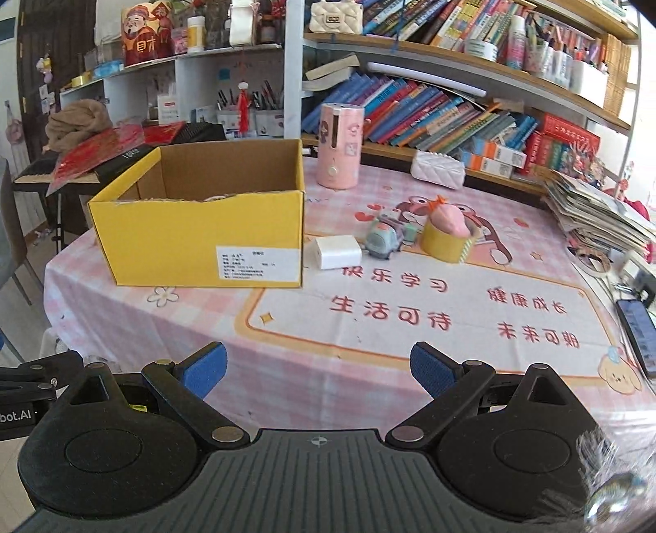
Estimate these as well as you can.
1. Measure how far the small green toy car seen at (x=383, y=239) and the yellow tape roll seen at (x=446, y=241) are from each other.
About 9.2 cm.
2. Measure how far the white quilted pouch seen at (x=437, y=168) and the pink toy seen at (x=450, y=217) are from each other.
About 27.7 cm.
3. Measure how far the open yellow cardboard box seen at (x=200, y=241) and the pink checked tablecloth seen at (x=369, y=327) are from each other.
About 19.4 cm.
4. Measure how far the spot at pixel (x=542, y=160) and the pink cylinder seen at (x=340, y=146) are from each other.
About 62.9 cm.
5. Measure how far the bookshelf seen at (x=450, y=102) and the white charger block seen at (x=336, y=252) are from each other.
About 58.3 cm.
6. Measure how far the spot at pixel (x=404, y=22) and the spot at pixel (x=507, y=101) are from each other.
About 34.9 cm.
